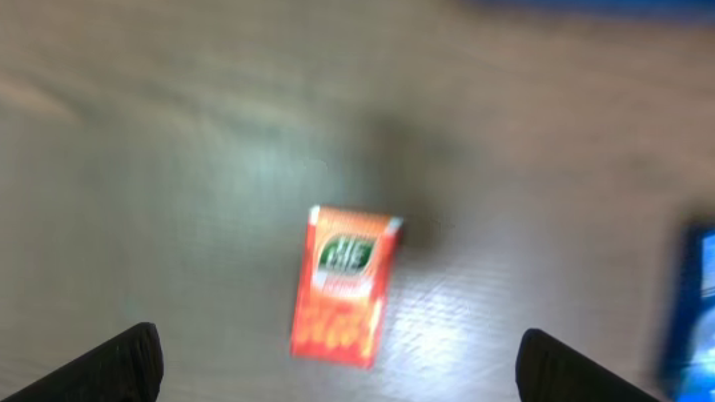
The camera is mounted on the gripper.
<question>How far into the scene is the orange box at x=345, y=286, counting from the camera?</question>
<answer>0.185 m</answer>
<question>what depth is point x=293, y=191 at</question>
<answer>0.197 m</answer>
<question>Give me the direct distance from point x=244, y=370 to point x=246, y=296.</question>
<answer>0.036 m</answer>
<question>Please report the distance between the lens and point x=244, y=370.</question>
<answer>0.201 m</answer>
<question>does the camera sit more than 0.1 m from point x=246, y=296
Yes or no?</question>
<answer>yes</answer>
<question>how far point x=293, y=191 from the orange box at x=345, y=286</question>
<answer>0.049 m</answer>
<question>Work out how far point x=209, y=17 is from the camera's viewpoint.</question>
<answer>0.193 m</answer>
